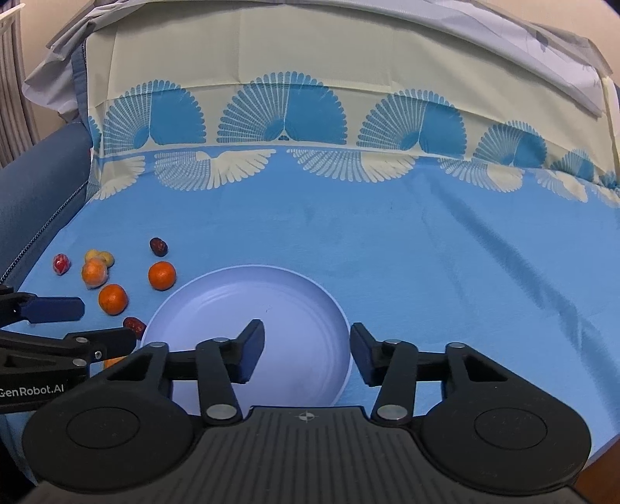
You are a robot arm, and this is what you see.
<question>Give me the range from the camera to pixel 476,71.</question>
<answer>roughly 487 mm</answer>
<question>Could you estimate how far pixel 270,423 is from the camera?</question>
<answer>roughly 54 mm</answer>
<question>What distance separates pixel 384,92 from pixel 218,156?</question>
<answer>roughly 382 mm</answer>
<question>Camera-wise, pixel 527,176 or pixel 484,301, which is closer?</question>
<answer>pixel 484,301</answer>
